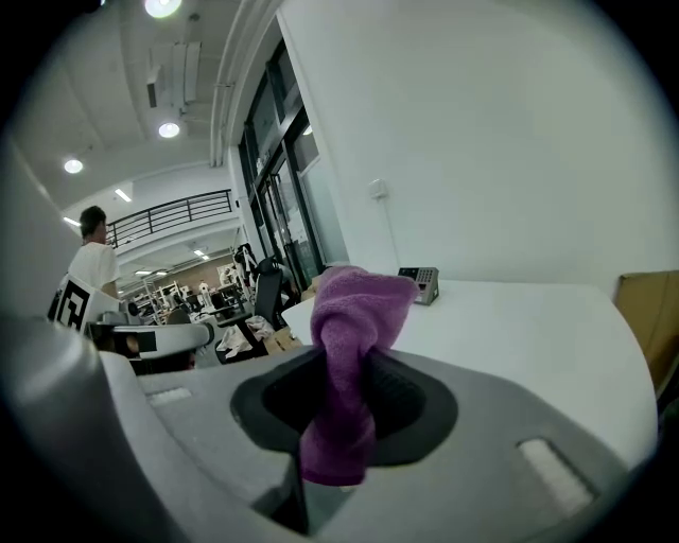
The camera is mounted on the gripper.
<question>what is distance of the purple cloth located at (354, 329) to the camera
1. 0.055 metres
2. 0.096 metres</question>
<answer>2</answer>
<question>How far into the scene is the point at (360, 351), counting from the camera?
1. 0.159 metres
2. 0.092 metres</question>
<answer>2</answer>
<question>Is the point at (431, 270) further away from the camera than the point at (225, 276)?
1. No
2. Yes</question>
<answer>1</answer>
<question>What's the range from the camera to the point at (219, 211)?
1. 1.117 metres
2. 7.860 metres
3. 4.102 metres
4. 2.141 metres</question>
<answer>3</answer>
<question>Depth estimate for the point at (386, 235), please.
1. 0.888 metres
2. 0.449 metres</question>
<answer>1</answer>
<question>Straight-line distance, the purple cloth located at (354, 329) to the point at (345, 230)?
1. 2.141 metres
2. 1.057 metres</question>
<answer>2</answer>
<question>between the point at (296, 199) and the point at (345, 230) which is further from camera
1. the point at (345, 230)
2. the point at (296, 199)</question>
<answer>2</answer>
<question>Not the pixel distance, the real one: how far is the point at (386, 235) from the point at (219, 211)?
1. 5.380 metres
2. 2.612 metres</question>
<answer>1</answer>
